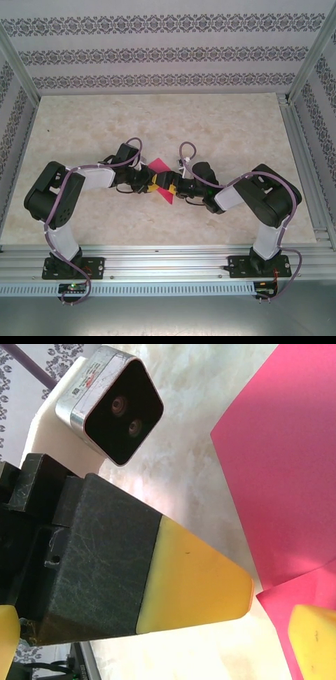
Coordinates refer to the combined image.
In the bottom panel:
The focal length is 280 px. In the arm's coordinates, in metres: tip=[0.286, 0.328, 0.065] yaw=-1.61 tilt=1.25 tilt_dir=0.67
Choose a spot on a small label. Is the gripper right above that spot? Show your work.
Small label: at (86, 375)
Spot straight below the gripper: (156, 618)
Gap right in the picture: about -0.002 m
Gap up in the picture: about 0.094 m
Picture right, in the arm's axes = (cos(yaw), sin(yaw)) = (cos(-1.61), sin(-1.61)) = (-0.039, -0.999)
Picture up, in the arm's axes = (-sin(yaw), cos(yaw)) = (0.999, -0.039)
Move = gap right * picture right + gap up * picture up = -0.002 * (-0.039, -0.999) + 0.094 * (0.999, -0.039) = (0.094, -0.002) m
Goal = tip + move = (0.286, 0.328) + (0.094, -0.002) = (0.380, 0.326) m
Distance to move = sqrt(0.094^2 + (-0.002)^2) = 0.094 m
Lined up (within 0.02 m)? 0.094 >= 0.02, so no
